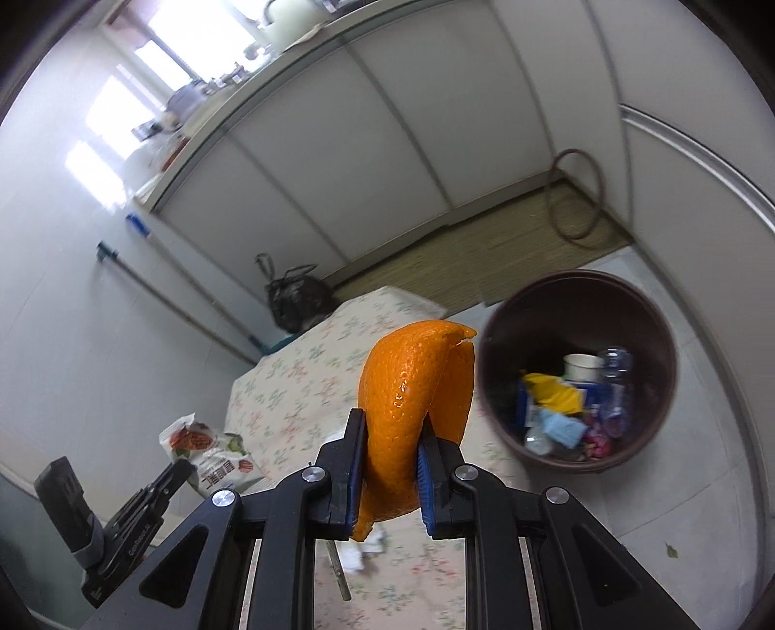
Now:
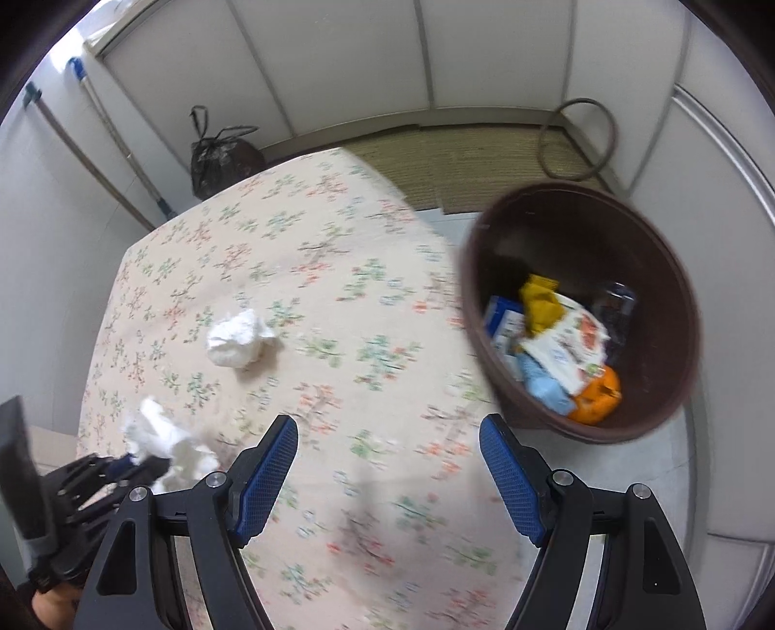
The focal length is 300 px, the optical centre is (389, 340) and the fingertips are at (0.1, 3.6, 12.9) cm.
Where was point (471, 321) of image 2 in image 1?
[483, 410]
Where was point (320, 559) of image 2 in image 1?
[406, 579]
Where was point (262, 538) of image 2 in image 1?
[366, 571]
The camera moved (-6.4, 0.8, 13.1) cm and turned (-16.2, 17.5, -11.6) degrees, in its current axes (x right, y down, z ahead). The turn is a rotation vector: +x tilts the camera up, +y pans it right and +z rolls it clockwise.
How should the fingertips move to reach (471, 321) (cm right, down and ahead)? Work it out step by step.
Same point in image 1: (483, 410)
Lens distortion: small
With the camera's turn undone = (483, 410) rotated by (16.2, -17.5, 11.6) degrees = (381, 330)
Shift in x = 381 − 471 = -90 px
Pixels from centre = 381 − 389 = -8 px
Depth = (focal length × move right − pixels from centre × move ahead) ÷ shift = (300 × (-6.4) − (-8) × 13.1) ÷ (-90) = (-1920 − (-104.8)) ÷ (-90) = -1815.2 ÷ (-90) = 20.2 cm
Right of the camera ≈ 5.7 cm
Down from the camera ≈ -1.3 cm
Offset = (right, down, depth) − fingertips = (5.7, -1.3, 20.2) − (0.1, 3.6, 12.9) = (5.6, -4.9, 7.3) cm
Would closing now pinch that exact spot? no
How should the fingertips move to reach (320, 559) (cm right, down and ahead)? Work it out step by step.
Same point in image 1: (406, 579)
Lens distortion: too large to triangulate
Estimated depth ≈ 19.3 cm
Right of the camera ≈ -5.6 cm
Down from the camera ≈ 18.0 cm
Offset = (right, down, depth) − fingertips = (-5.6, 18.0, 19.3) − (0.1, 3.6, 12.9) = (-5.7, 14.4, 6.4) cm
Would closing now pinch that exact spot? no
